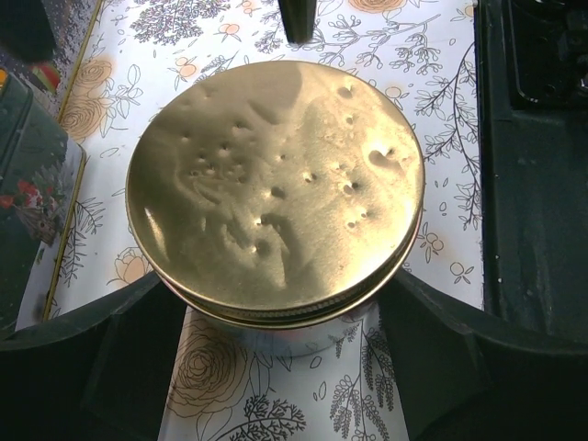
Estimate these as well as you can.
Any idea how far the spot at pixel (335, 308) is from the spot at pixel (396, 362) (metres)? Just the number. 0.053
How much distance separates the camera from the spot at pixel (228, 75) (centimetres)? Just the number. 11.4
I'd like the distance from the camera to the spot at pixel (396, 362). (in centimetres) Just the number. 12.3
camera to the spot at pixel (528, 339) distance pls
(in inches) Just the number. 2.8
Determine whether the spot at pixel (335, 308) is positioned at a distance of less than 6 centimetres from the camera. no
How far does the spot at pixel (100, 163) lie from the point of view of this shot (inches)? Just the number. 7.8
